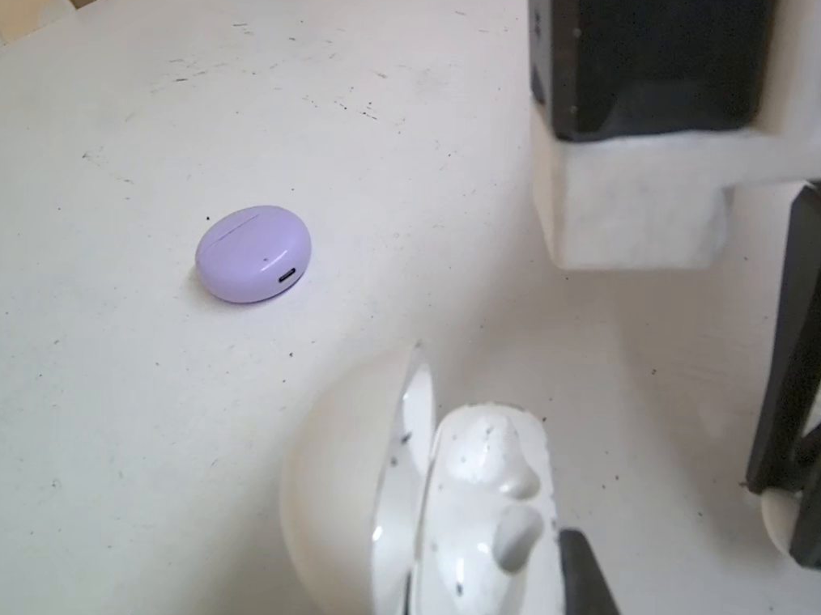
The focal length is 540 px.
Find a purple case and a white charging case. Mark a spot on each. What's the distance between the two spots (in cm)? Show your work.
Purple case: at (255, 248), depth ~ 23.9 cm
White charging case: at (417, 508), depth ~ 7.6 cm
Difference in the image plane ~ 9.9 cm
Depth difference = 23.9 - 7.6 = 16.3 cm
Distance = sqrt(difference in the image plane**2 + depth difference**2) = sqrt(9.9**2 + 16.3**2) = 19.1 cm
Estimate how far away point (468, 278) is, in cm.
24.3
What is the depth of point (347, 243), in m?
0.266
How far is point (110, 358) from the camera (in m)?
0.224
